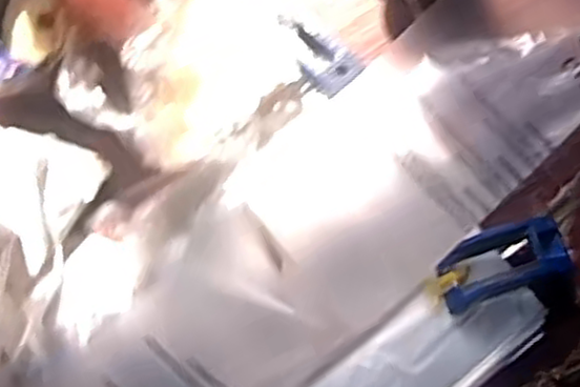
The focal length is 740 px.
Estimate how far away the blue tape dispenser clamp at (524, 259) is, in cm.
71.7
